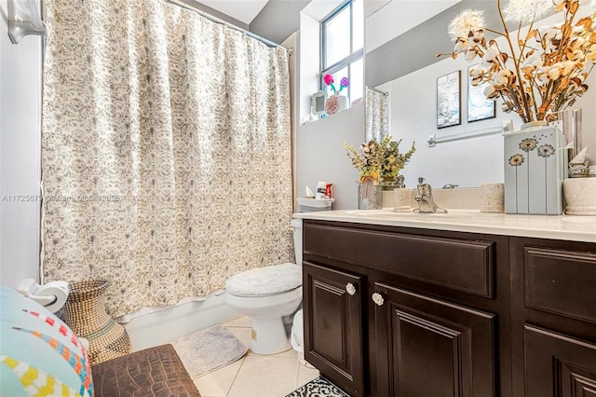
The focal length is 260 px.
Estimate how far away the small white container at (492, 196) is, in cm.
105.1
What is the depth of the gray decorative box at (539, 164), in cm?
90.9
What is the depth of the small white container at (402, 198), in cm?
130.6
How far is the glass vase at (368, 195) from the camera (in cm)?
146.5
